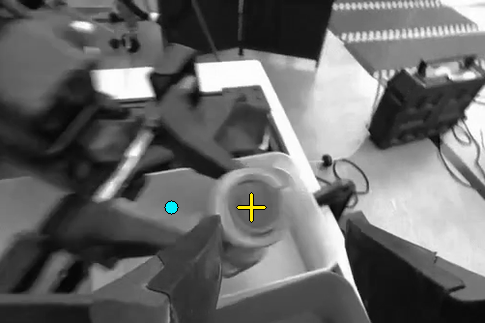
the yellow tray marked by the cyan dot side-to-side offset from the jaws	left 99 millimeters
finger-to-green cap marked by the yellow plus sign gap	64 millimeters
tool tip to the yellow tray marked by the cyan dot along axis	191 millimeters
